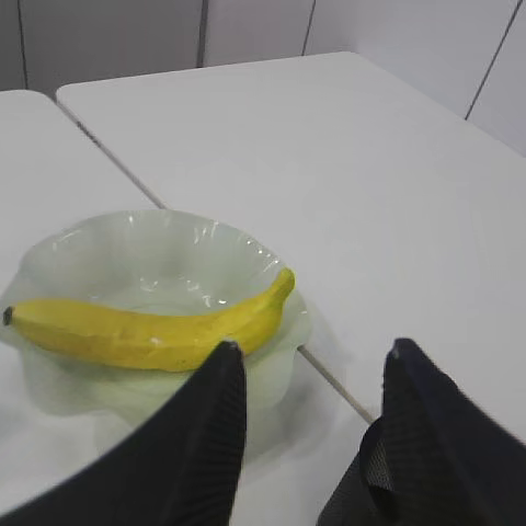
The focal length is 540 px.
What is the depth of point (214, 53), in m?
1.44
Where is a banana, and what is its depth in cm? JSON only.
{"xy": [140, 330], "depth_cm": 39.6}
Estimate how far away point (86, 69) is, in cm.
132.1
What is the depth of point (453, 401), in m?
0.09
